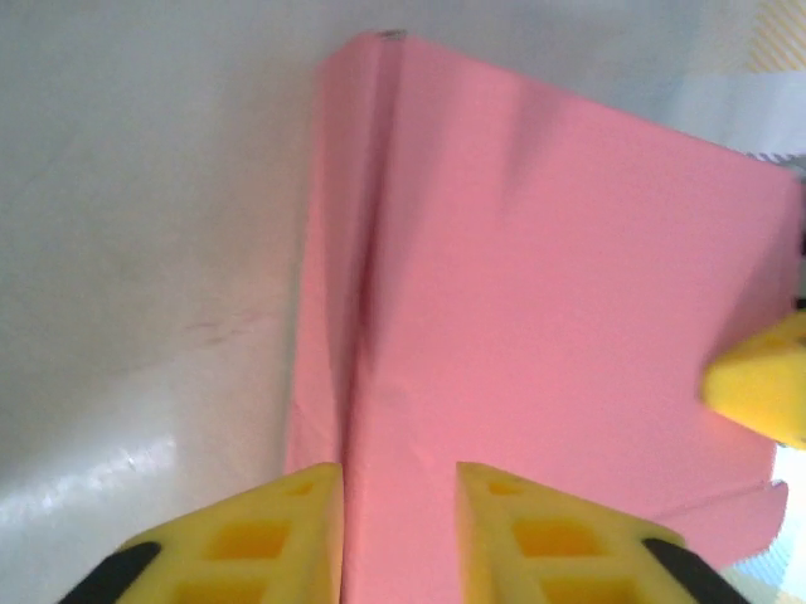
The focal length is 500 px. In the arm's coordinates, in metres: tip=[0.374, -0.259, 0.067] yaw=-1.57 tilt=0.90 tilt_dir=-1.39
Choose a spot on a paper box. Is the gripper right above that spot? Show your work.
Paper box: at (542, 278)
Going straight down, the gripper lands at: (246, 409)
Error right in the picture ≈ 0.075 m
Error up in the picture ≈ 0.024 m
Picture right, in the arm's axes = (cos(yaw), sin(yaw)) = (cos(-1.57), sin(-1.57)) = (0.001, -1.000)
Picture up, in the arm's axes = (-sin(yaw), cos(yaw)) = (1.000, 0.001)
Move = error right × picture right + error up × picture up = 0.075 × (0.001, -1.000) + 0.024 × (1.000, 0.001) = (0.024, -0.075) m
New position = tip + move = (0.374, -0.259) + (0.024, -0.075) = (0.398, -0.334) m
Length of the move = √(0.024² + (-0.075)²) = 0.079 m
Lined up (within 0.02 m)? 0.079 ≥ 0.02, so no
